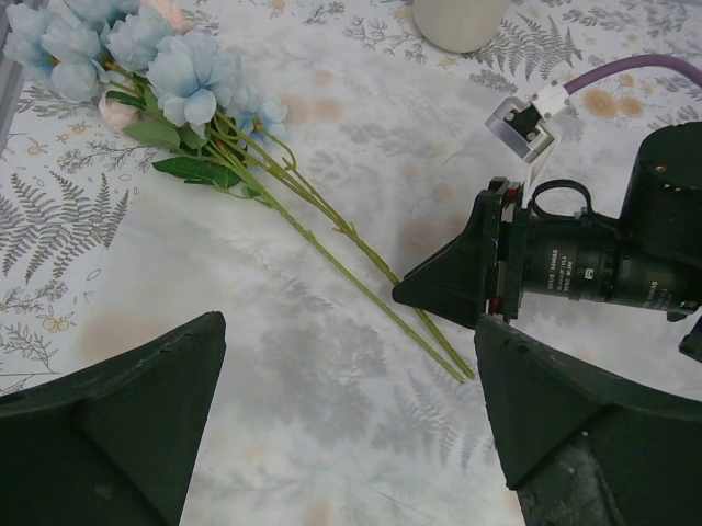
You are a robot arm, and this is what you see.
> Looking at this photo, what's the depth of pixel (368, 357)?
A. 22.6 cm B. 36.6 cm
B
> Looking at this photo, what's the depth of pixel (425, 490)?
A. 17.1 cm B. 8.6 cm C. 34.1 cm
C
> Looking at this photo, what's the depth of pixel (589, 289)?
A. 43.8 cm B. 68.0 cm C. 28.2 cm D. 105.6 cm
C
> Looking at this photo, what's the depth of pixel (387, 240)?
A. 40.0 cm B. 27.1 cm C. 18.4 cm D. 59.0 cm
A
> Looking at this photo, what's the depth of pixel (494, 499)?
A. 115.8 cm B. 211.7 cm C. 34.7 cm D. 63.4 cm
C
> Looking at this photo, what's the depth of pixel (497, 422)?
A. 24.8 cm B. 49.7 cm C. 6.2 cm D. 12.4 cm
D
